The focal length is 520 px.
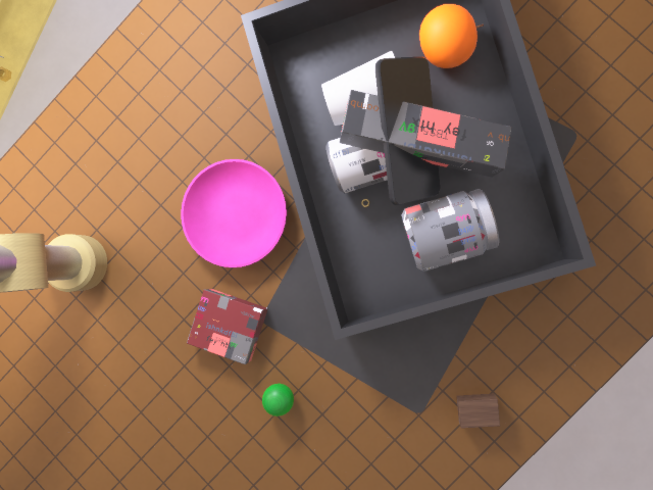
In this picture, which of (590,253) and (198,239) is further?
(198,239)

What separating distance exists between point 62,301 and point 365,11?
1.856ft

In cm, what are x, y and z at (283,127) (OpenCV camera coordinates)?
(-5.1, -14.0, 62.1)

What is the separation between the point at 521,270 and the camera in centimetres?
63.5

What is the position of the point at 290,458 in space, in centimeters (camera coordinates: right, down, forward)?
(-4.7, 27.7, 67.8)

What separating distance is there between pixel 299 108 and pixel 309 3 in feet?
0.42

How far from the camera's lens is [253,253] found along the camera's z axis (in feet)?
2.23

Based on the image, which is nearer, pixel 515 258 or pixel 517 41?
pixel 517 41

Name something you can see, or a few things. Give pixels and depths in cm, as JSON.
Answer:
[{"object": "box", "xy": [429, 135], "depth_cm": 55.3}, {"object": "jar", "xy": [450, 229], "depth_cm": 57.4}, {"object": "ball", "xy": [278, 399], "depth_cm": 64.4}]

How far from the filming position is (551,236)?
63.1cm

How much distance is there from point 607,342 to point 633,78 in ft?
1.07

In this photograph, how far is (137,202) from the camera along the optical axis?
0.72 meters

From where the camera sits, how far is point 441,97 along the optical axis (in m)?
0.66

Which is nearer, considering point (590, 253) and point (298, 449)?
point (590, 253)

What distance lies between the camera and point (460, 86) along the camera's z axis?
0.65 metres

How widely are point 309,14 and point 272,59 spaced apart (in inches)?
3.13

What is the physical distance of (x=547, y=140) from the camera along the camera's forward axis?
1.859 ft

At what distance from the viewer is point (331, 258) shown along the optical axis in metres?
0.67
